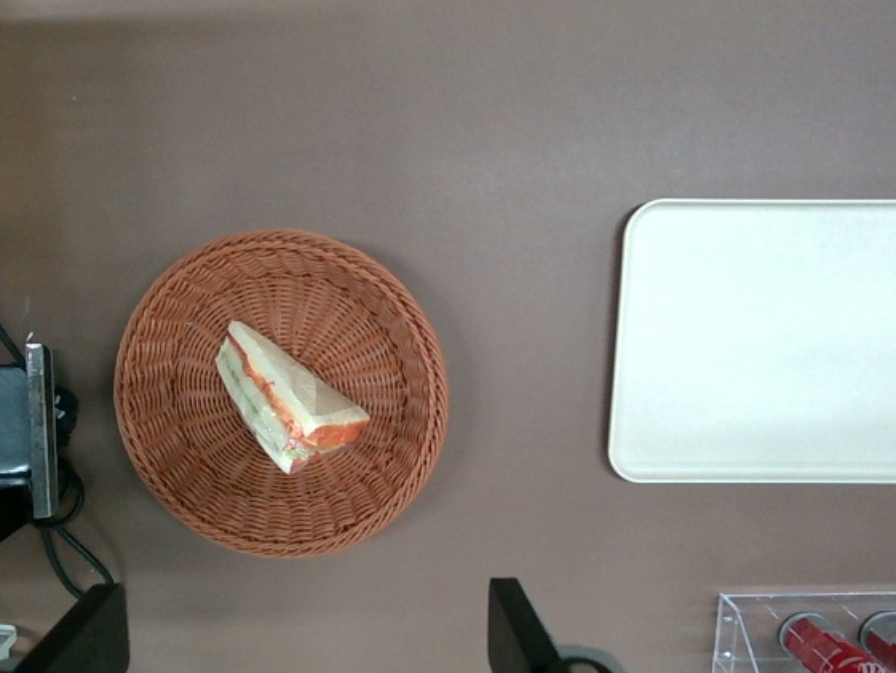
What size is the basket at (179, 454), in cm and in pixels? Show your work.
True span: about 29.2 cm
Opposite edges: (114, 394), (448, 394)
Span in pixels = 448 - 114 = 334 px
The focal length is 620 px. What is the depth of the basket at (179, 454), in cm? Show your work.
Distance = focal length * true span / span in pixels = 620 * 29.2 / 334 = 54.2 cm
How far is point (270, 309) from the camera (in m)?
0.567
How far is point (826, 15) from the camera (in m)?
0.526
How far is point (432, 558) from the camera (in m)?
0.631
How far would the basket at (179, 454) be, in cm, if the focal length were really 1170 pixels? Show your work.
Distance = focal length * true span / span in pixels = 1170 * 29.2 / 334 = 102.3 cm
